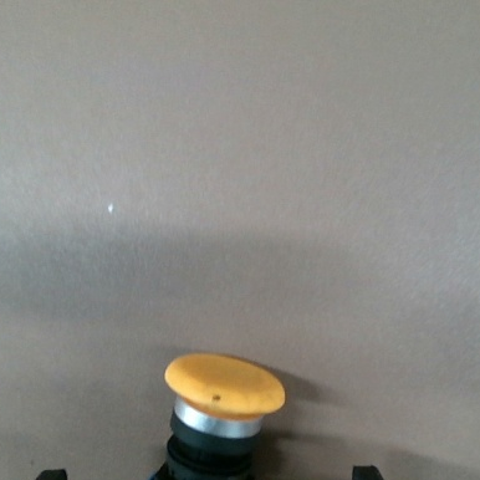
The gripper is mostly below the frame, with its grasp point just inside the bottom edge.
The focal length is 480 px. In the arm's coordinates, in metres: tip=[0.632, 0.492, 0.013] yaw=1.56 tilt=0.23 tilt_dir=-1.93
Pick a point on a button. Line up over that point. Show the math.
Button: pixel (215, 479)
Going straight down, the gripper lands at: (211, 475)
Error right in the image ~ 0.005 m
Error up in the image ~ 0.005 m
Image right, in the arm's axes = (cos(yaw), sin(yaw)) = (cos(1.56), sin(1.56)) = (0.011, 1.000)
Image up, in the arm's axes = (-sin(yaw), cos(yaw)) = (-1.000, 0.011)
Move = error right * image right + error up * image up = 0.005 * (0.011, 1.000) + 0.005 * (-1.000, 0.011) = (-0.005, 0.005) m
New position = tip + move = (0.632, 0.492) + (-0.005, 0.005) = (0.627, 0.497) m
Length of the move = sqrt((-0.005)**2 + 0.005**2) = 0.007 m
Lined up before moving (within 0.02 m)? 0.007 < 0.02, so yes
